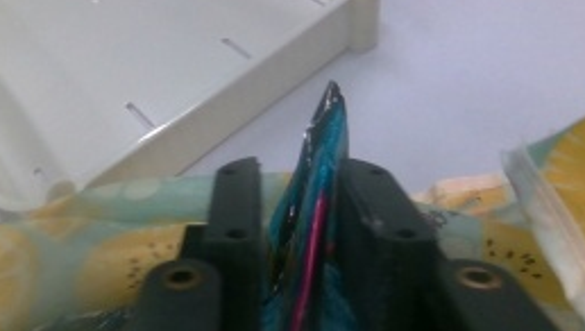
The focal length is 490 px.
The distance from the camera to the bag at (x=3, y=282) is 11.4 centimetres.
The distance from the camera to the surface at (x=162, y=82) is 25.8 centimetres.
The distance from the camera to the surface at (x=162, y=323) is 6.1 centimetres.
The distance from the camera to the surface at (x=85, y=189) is 17.2 centimetres.
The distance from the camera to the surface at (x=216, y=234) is 7.9 centimetres.
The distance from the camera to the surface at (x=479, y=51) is 24.8 centimetres.
